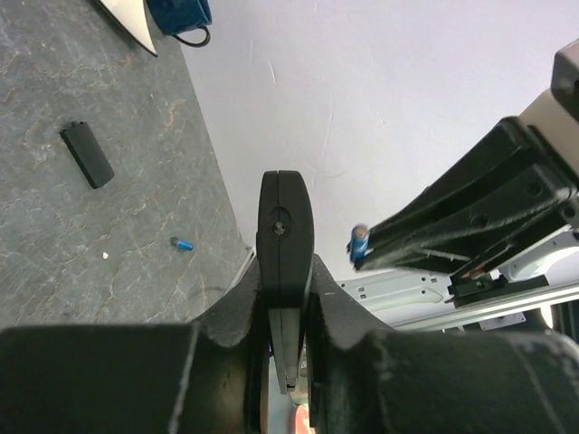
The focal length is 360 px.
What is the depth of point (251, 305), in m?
0.091
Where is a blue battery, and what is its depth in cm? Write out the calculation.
Pixel: (360, 234)
Edge pixels: (359, 224), (359, 259)
Size in the image = 259 - 224 = 35 px
Physical size ≈ 2.3 cm
Distance = focal length * physical size / size in the image = 360 * 2.3 / 35 = 23.7 cm
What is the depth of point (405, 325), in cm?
86.5
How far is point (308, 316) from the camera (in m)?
0.099
